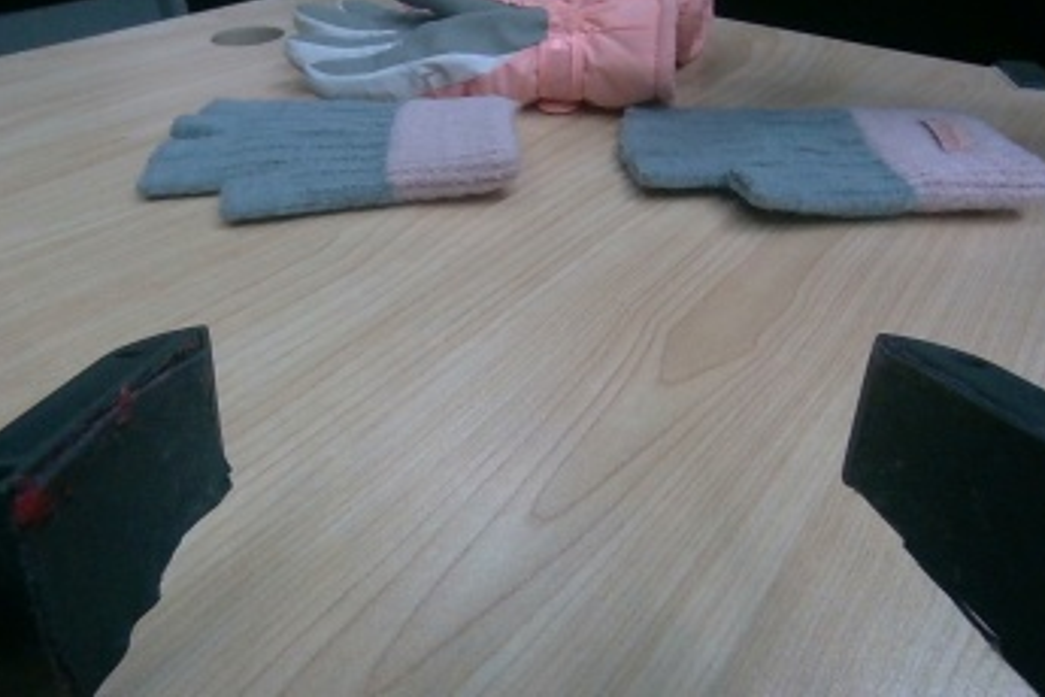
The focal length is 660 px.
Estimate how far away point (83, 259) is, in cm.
23.5
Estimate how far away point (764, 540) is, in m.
0.145
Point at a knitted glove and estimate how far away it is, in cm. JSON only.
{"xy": [849, 162], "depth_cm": 26.7}
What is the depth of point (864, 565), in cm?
14.0
